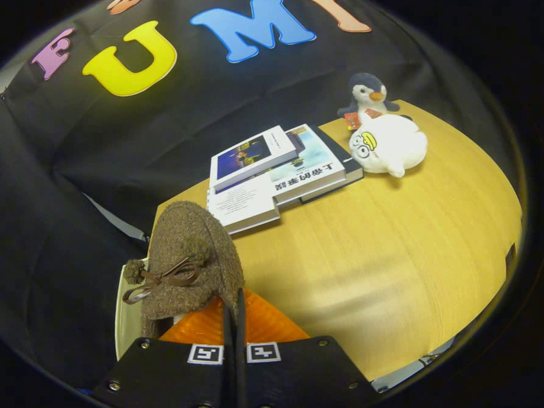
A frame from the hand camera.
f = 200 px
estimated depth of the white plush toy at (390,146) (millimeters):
347
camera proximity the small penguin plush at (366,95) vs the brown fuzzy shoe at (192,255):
brown fuzzy shoe
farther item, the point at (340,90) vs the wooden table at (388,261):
point at (340,90)
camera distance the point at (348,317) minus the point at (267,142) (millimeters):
-237
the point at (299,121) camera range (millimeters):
677
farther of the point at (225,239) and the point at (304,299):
point at (304,299)
